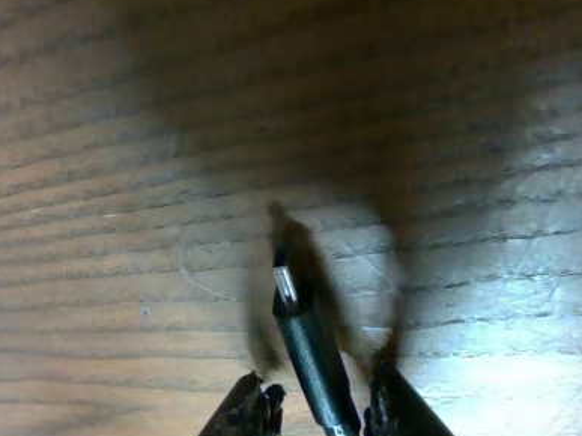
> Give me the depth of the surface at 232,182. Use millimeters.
Its depth is about 69 millimeters.
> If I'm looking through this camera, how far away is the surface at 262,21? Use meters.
The camera is 0.055 meters from the surface at 262,21.
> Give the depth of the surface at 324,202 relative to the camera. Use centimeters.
The surface at 324,202 sits about 6.9 centimeters away.
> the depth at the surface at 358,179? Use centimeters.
6.5 centimeters from the camera.
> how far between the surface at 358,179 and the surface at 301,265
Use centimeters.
Best guess: 1.9 centimeters.
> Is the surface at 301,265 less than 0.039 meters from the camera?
No
